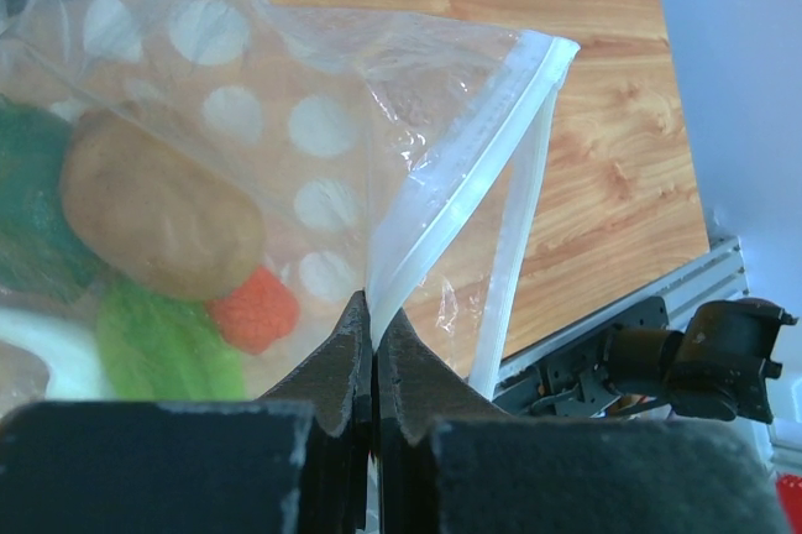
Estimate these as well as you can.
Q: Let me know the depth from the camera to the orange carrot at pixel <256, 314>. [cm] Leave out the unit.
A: 25.1
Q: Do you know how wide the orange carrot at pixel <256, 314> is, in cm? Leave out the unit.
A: 3.7
